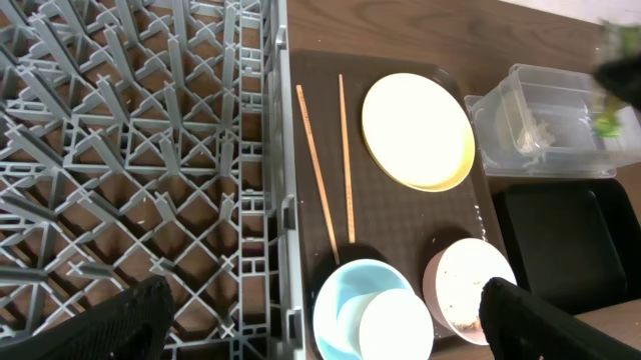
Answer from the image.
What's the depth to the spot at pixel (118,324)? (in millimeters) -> 76
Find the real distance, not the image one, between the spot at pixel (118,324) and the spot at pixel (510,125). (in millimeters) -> 502
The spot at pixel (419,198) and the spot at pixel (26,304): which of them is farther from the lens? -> spot at pixel (419,198)
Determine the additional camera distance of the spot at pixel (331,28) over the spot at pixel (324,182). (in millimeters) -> 89
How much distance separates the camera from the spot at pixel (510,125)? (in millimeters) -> 454
